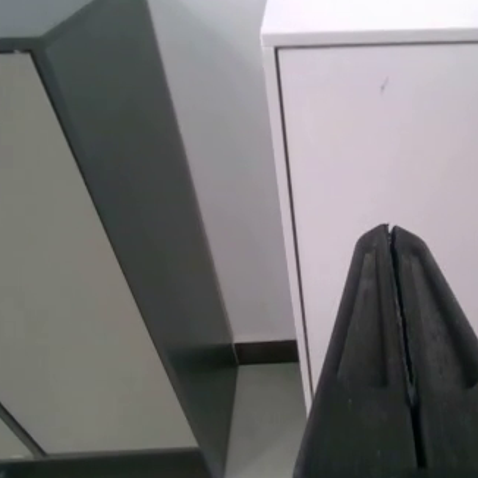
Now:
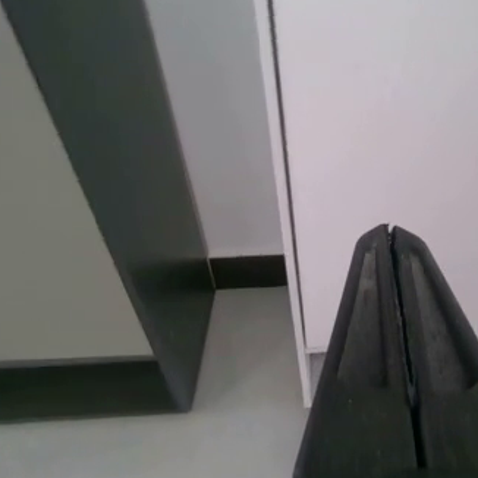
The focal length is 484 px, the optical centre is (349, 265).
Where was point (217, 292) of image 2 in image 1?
[240, 367]
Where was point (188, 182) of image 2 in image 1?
[219, 293]
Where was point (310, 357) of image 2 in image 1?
hidden
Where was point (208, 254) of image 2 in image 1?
[233, 339]
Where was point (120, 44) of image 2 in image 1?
[177, 227]
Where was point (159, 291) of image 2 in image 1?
[202, 398]
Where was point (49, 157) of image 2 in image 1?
[137, 341]
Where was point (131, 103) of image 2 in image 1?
[183, 266]
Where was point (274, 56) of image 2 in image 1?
[299, 287]
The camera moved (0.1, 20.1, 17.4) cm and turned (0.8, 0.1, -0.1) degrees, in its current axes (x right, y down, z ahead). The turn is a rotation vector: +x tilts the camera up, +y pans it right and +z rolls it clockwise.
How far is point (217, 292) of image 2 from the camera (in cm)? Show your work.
Match in image 1: (240, 367)
Lens distortion: small
Without the rotation = (240, 367) rotated by (-0.8, -0.1, 0.1) degrees = (239, 374)
Disparity in y = 374 - 292 = 82 px
Pixels from centre = 374 - 265 = 109 px
Depth = (focal length × move down - pixels from centre × move ahead) / disparity = (484 × 20.1 - 109 × 17.4) / 82 = (9728.4 - 1896.6) / 82 = 7831.8 / 82 = 95.5 cm
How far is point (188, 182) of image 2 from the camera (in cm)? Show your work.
Match in image 1: (219, 293)
Lens distortion: small
Without the rotation = (219, 293) rotated by (-0.8, -0.1, 0.1) degrees = (218, 300)
Disparity in y = 300 - 182 = 118 px
Pixels from centre = 300 - 265 = 35 px
Depth = (focal length × move down - pixels from centre × move ahead) / disparity = (484 × 20.1 - 35 × 17.4) / 118 = (9728.4 - 609) / 118 = 9119.4 / 118 = 77.3 cm
